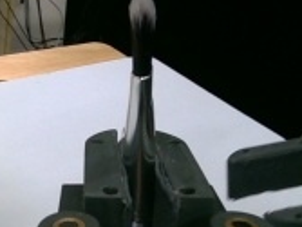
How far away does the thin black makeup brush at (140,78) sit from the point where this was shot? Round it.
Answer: 9 centimetres.
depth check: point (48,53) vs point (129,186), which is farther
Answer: Point (48,53).
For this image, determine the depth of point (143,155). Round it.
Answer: 9 centimetres.
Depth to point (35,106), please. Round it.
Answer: 43 centimetres.
